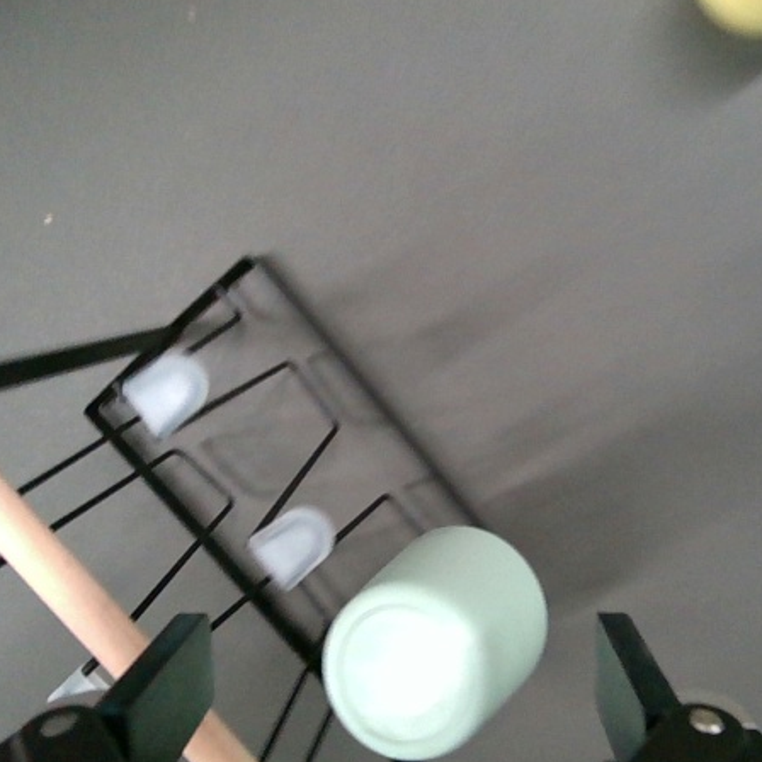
Prompt: Is the green cup @ x=432, y=642 more than 9 centimeters wide, edge to edge?
Response: no

Prompt: How far away does the green cup @ x=432, y=642 sit from the point where this was shot? [centimeters] Digits only.
Response: 21.2

